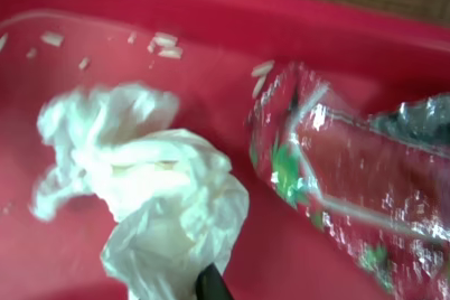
how far till the fingertips are even with the wrapper at column 412, row 193 Answer: 1 cm.
depth of the white tissue at column 151, row 169 Answer: 10 cm.
Does the hand's line of travel pass the wrapper at column 412, row 193 at a distance of 4 cm or less? Answer: No.
In the left-right direction, how far is the white tissue at column 151, row 169 from the fingers? Answer: 1 cm to the left.
